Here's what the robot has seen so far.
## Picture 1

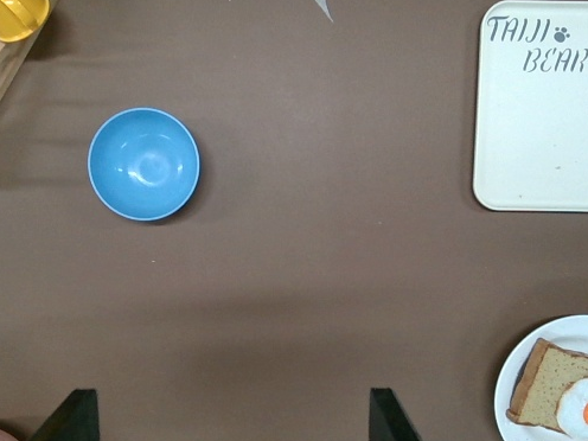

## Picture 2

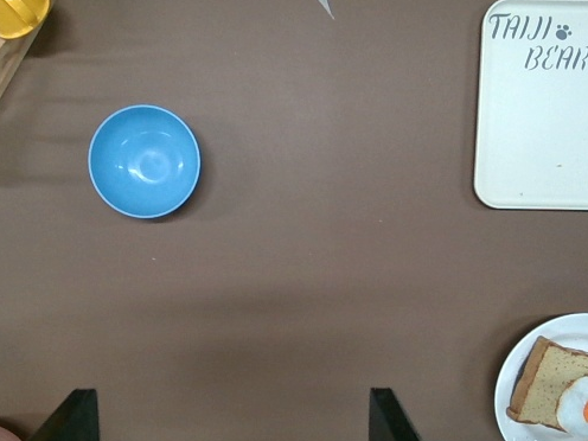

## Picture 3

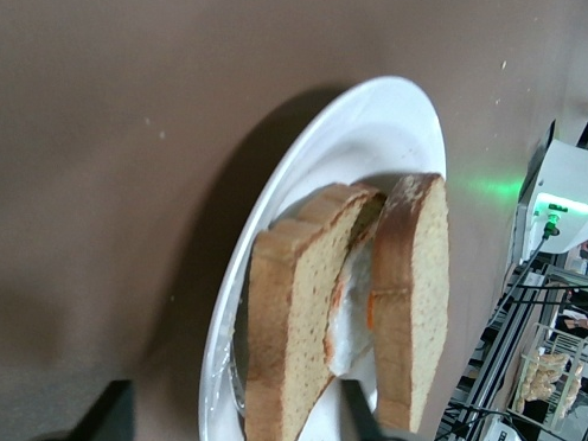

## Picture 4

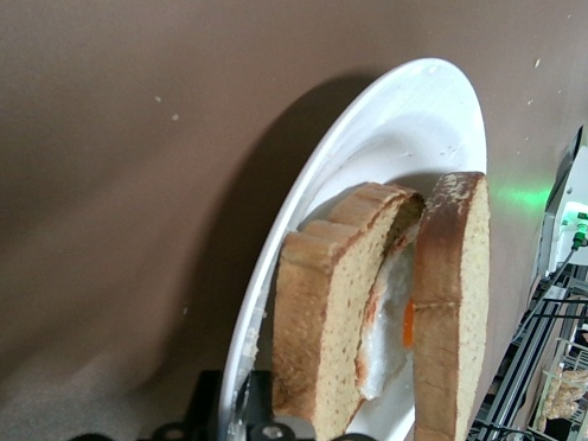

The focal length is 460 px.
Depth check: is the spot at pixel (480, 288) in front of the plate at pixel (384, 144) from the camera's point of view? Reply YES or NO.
NO
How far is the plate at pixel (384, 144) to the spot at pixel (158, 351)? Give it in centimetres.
roughly 12.4 centimeters
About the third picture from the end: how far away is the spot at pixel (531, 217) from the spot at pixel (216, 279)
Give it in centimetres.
roughly 42.2 centimeters
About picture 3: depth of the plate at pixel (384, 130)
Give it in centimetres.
roughly 23.3 centimeters
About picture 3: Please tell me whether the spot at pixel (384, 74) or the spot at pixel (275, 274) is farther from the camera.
the spot at pixel (384, 74)
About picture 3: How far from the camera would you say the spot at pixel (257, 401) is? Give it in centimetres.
roughly 18.3 centimeters
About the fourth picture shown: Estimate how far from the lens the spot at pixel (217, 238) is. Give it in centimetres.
roughly 15.1 centimeters
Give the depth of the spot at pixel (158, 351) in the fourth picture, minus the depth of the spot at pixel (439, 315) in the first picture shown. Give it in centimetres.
-47.9 centimeters
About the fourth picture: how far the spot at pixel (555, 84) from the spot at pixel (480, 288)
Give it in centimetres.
roughly 40.5 centimeters
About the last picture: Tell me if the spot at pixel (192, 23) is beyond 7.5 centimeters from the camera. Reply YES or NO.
YES
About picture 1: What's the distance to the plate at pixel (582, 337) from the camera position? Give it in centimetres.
roughly 61.5 centimeters
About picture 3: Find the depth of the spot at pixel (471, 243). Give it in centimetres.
roughly 54.3 centimeters
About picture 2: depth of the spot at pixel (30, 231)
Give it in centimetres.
roughly 58.4 centimeters
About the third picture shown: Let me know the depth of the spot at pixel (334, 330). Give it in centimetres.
roughly 22.5 centimeters
